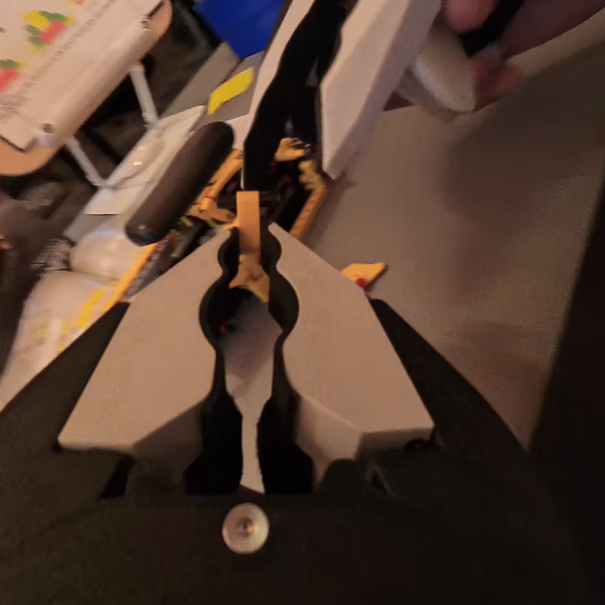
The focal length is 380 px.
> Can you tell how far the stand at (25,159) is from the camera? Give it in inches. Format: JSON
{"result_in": 15.1}
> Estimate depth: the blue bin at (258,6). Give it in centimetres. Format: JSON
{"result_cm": 48.8}
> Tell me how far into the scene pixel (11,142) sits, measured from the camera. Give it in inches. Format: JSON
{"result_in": 14.7}
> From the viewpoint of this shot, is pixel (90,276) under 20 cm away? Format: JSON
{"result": false}
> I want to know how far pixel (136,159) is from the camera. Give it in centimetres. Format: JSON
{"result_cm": 56.8}
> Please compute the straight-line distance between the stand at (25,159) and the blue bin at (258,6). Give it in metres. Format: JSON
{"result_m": 0.375}
